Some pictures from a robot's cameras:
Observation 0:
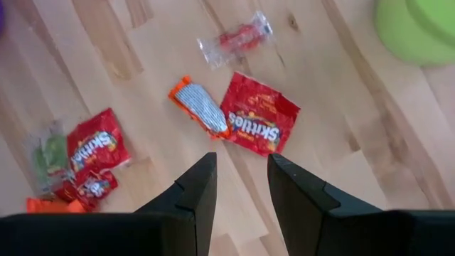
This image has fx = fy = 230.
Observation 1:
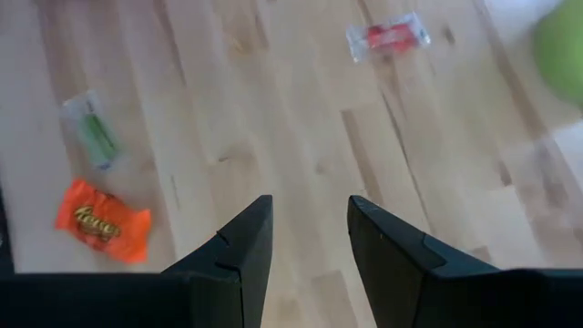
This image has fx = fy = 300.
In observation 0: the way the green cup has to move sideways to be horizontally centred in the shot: left.
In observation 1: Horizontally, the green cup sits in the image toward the right.
